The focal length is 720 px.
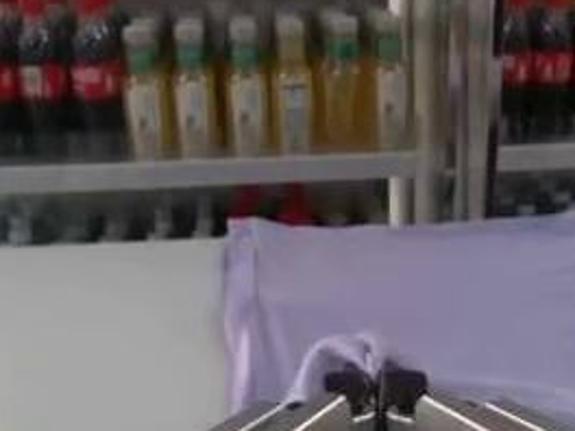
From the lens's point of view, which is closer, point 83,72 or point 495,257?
point 495,257

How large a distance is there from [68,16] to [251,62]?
0.873ft

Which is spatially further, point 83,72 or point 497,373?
point 83,72

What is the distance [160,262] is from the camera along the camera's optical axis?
51.5 centimetres

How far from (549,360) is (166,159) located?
30.51 inches

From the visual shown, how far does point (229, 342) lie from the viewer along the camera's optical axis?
0.402 meters

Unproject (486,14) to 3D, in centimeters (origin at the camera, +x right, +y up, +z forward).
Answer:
(26.4, 26.5, 92.8)

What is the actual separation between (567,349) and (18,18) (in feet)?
2.967

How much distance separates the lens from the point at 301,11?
1.139 metres

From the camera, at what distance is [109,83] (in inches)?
40.94

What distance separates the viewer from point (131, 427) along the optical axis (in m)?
0.334

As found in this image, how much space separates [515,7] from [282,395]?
0.873 meters

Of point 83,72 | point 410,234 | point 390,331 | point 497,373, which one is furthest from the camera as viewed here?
point 83,72

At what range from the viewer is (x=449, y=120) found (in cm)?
98.8

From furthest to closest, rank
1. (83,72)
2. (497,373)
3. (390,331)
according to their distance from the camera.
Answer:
(83,72) → (390,331) → (497,373)

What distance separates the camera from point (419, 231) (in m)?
0.552

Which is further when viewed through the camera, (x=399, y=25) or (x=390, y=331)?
(x=399, y=25)

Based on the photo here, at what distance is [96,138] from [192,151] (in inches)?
5.50

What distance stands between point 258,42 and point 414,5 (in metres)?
0.237

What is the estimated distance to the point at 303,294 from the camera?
458 millimetres

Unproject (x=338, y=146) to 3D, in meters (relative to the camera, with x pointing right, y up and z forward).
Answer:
(0.080, 0.105, 1.096)

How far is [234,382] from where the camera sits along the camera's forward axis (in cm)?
36.4

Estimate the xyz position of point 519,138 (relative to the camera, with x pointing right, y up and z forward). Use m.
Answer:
(0.366, 0.122, 1.109)
